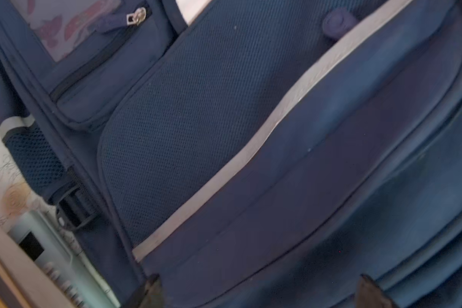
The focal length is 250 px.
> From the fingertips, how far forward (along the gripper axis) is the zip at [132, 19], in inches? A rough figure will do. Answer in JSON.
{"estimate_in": 6}
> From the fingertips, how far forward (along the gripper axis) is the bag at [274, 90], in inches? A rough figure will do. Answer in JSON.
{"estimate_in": 4}
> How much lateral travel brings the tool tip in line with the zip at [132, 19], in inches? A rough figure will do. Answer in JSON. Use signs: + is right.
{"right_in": -4}
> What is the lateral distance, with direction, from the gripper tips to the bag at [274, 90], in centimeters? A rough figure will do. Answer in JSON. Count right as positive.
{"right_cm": 1}
